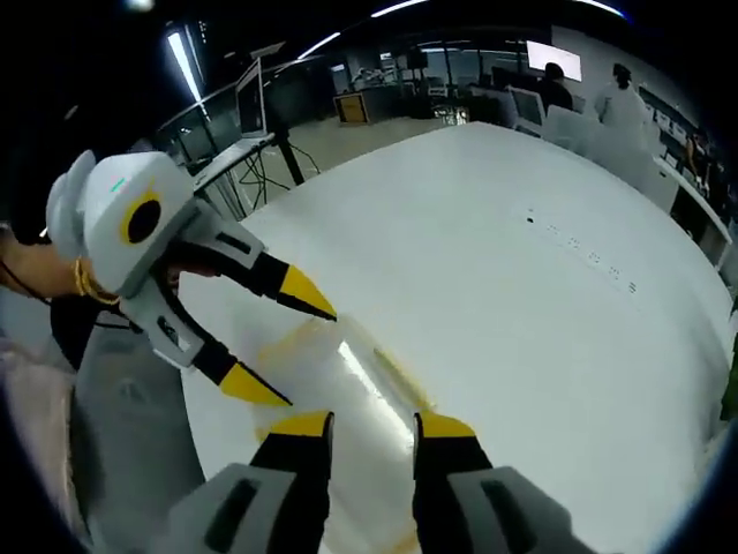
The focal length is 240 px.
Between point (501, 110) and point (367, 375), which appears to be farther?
point (501, 110)

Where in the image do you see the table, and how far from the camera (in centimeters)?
[519, 300], 24.4 centimeters

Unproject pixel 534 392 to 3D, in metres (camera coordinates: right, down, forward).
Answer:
(0.156, 0.092, 0.179)

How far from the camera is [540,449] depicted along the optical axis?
0.145m

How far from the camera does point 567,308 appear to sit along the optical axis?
0.720 feet

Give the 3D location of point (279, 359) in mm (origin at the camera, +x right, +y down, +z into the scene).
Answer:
(-105, 73, 262)

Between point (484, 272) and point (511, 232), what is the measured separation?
0.340ft

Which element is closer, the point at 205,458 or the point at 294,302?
the point at 294,302

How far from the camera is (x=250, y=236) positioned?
5.86 inches

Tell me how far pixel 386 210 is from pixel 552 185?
15.39 inches

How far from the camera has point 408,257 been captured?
0.319m

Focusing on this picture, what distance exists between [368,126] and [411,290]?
14.573 feet

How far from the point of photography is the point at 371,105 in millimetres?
3386

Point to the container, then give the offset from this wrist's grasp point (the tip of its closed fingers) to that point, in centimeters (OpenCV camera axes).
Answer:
(347, 380), offset (-3.4, 2.8, 10.5)

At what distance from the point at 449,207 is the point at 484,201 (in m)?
0.072

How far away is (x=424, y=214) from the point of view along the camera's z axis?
14.78 inches

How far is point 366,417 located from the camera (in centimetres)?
20.6

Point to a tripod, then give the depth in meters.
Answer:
(292, 164), 0.736 meters

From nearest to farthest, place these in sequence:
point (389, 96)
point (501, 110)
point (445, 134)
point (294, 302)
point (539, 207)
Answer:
1. point (294, 302)
2. point (539, 207)
3. point (445, 134)
4. point (501, 110)
5. point (389, 96)

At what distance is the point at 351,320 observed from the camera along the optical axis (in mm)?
276
